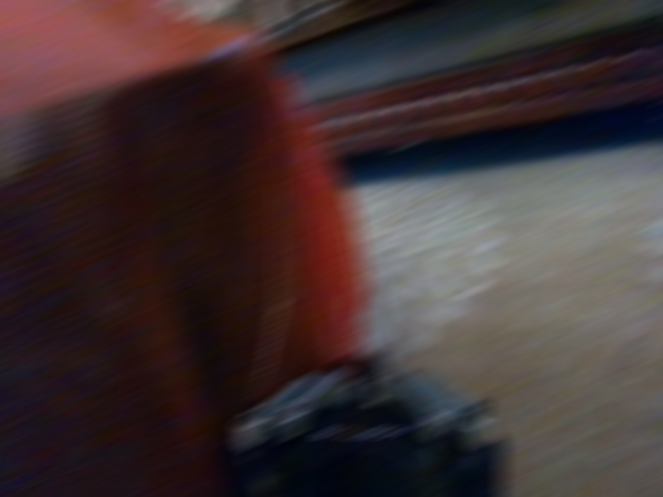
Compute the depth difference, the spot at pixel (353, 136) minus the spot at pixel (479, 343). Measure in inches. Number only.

11.2

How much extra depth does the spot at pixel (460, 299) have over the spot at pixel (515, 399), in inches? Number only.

4.4

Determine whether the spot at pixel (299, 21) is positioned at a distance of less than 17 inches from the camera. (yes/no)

no

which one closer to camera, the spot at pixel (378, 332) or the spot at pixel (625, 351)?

spot at pixel (625, 351)

